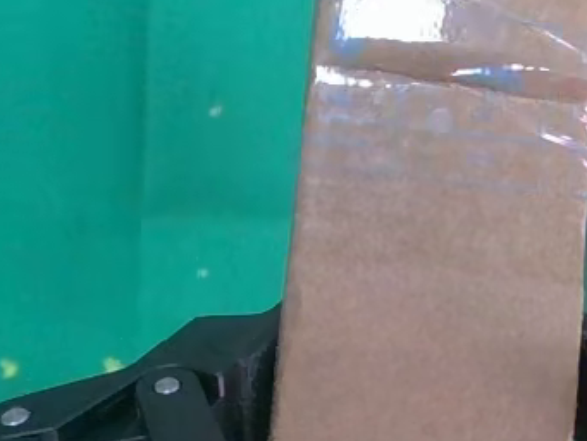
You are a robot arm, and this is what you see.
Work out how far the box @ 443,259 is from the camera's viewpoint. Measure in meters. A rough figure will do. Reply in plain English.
From the viewpoint of this photo, the box @ 443,259 is 0.12 metres away.
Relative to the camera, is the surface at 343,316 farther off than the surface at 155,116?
No
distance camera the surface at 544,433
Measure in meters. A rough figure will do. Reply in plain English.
The surface at 544,433 has a depth from the camera of 0.12 metres.
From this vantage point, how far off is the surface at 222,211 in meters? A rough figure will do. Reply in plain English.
The estimated depth of the surface at 222,211 from the camera is 0.62 metres.
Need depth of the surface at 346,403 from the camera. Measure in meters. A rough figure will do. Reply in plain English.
The camera's distance to the surface at 346,403 comes out to 0.12 metres.
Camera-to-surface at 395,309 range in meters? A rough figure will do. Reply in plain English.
The surface at 395,309 appears at a camera distance of 0.12 metres.
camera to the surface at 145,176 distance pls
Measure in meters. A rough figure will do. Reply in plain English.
By my estimate, the surface at 145,176 is 0.62 metres from the camera.
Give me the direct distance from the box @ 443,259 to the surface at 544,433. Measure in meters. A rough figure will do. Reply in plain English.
Going straight from the box @ 443,259 to the surface at 544,433 covers 0.03 metres.
